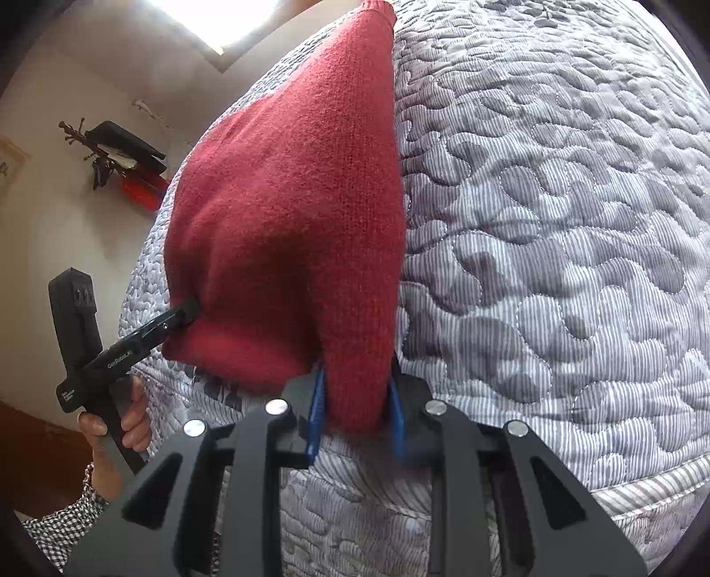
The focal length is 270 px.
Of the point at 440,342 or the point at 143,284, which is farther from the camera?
the point at 143,284

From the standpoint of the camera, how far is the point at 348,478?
4.20 inches

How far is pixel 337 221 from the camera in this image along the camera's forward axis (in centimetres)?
9.9

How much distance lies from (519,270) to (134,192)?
2.497 m

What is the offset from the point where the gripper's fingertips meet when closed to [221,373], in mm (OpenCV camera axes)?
(-87, 15, 24)

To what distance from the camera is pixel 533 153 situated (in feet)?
0.318

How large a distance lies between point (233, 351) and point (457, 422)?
0.403ft

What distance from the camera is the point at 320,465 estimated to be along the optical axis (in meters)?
0.118

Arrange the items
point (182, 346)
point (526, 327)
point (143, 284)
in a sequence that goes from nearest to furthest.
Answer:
point (526, 327) < point (182, 346) < point (143, 284)

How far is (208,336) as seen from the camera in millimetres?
157

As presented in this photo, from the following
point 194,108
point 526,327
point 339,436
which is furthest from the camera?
point 194,108

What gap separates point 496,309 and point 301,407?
78 mm

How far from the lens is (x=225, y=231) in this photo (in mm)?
136

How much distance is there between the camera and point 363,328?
96 millimetres

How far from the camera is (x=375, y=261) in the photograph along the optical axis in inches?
3.91

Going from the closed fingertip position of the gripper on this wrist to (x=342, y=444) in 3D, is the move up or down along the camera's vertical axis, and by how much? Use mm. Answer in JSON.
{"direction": "down", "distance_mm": 36}

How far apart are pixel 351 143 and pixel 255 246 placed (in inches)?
2.41

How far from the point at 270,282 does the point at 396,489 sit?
0.106 m

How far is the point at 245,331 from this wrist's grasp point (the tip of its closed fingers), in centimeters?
6.3

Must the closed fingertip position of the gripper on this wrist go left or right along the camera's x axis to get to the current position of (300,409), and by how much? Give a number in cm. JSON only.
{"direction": "left", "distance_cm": 1.9}

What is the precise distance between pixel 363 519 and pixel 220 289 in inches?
5.52

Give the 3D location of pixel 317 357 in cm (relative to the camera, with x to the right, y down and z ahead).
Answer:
(-1.7, 2.7, 11.2)

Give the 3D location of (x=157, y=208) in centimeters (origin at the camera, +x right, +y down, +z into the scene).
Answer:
(-167.9, -70.2, 176.7)

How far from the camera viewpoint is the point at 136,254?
174.3cm

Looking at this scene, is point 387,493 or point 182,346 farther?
point 182,346

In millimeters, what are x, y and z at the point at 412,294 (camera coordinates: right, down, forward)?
(24, 1, 116)

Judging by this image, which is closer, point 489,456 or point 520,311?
point 489,456
